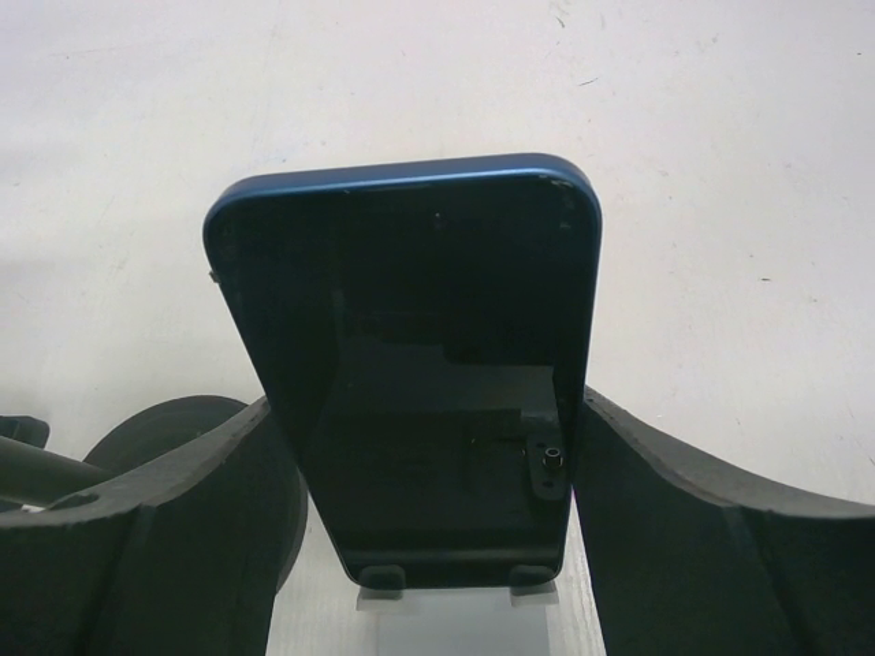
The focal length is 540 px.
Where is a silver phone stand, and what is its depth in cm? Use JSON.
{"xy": [451, 622], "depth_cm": 21.2}
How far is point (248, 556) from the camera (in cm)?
10.3
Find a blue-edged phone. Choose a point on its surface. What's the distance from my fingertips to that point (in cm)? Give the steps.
Where the fingertips would meet: at (434, 398), depth: about 14.9 cm
Blue-edged phone: at (412, 342), depth: about 11.2 cm
Forward = object depth - fingertip depth = 11.2 - 14.9 = -3.7 cm
Right of the fingertips: about -0.4 cm
Down from the fingertips: about -1.6 cm
Distance = sqrt(forward^2 + right^2 + down^2) = sqrt((-3.7)^2 + (-0.4)^2 + (-1.6)^2) = 4.1 cm
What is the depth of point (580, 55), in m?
0.366
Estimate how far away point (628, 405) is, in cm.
24.8
